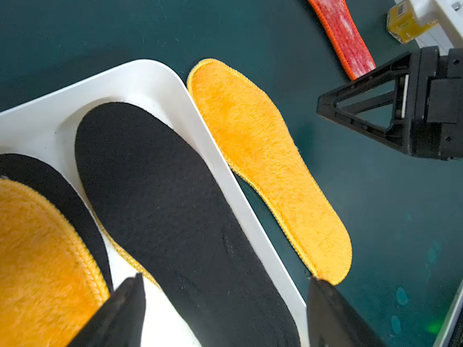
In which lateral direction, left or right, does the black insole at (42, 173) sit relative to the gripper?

left

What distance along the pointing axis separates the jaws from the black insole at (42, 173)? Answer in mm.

72

